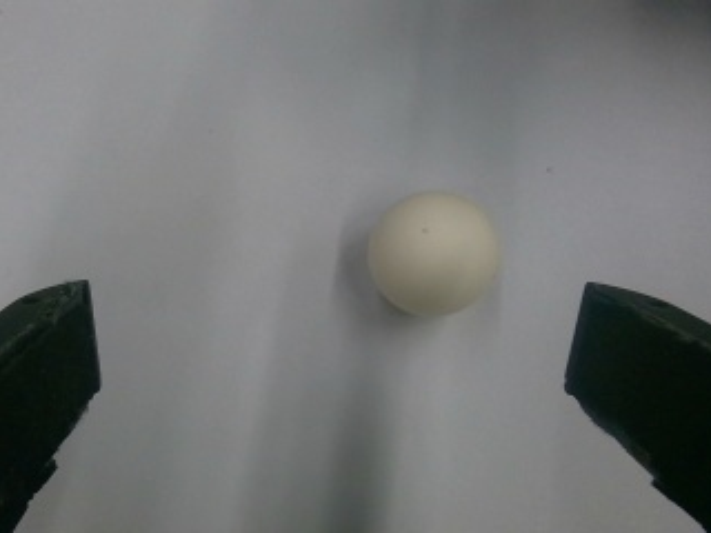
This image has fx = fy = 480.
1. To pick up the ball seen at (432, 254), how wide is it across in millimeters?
The width of the ball seen at (432, 254) is 38 millimetres.
